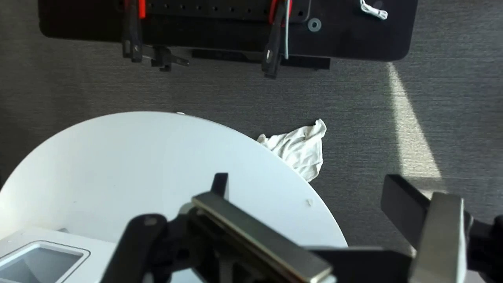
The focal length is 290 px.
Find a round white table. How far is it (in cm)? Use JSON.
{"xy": [149, 157], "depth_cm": 67.6}
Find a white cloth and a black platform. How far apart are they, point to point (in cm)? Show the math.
White cloth: at (300, 151), depth ≈ 137.8 cm
Black platform: at (349, 39), depth ≈ 43.3 cm
Offset in the image plane ≈ 21.2 cm
Depth offset = 137.8 - 43.3 = 94.5 cm
Straight-line distance = sqrt(offset in the image plane^2 + depth offset^2) = sqrt(21.2^2 + 94.5^2) = 96.8 cm
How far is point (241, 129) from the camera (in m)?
1.426
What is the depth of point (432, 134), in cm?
131.0
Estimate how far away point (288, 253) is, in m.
0.082
